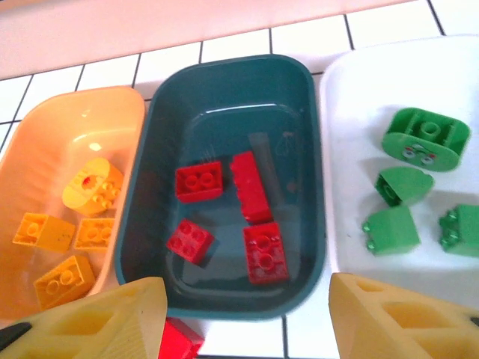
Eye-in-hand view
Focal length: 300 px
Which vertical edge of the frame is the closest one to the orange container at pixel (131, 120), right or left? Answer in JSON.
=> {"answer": "left"}
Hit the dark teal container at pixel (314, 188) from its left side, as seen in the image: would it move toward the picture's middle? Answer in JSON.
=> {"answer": "no"}
